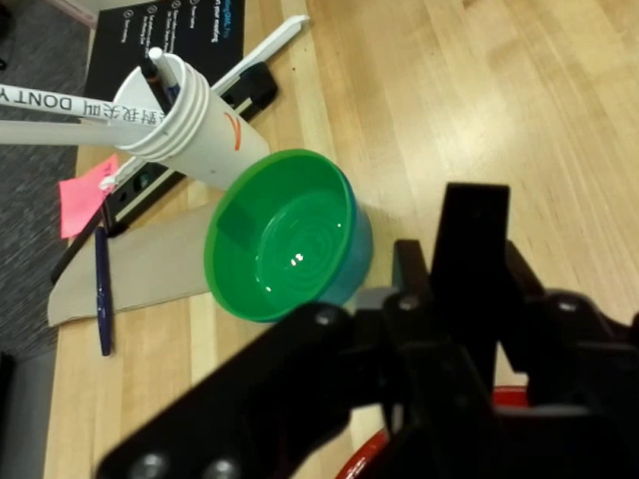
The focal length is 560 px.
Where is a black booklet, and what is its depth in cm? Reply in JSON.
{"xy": [192, 24], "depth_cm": 57.5}
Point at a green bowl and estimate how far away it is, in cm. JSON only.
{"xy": [290, 237], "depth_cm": 41.5}
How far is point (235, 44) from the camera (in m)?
0.552
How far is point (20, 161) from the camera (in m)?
2.677
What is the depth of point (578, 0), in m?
0.378
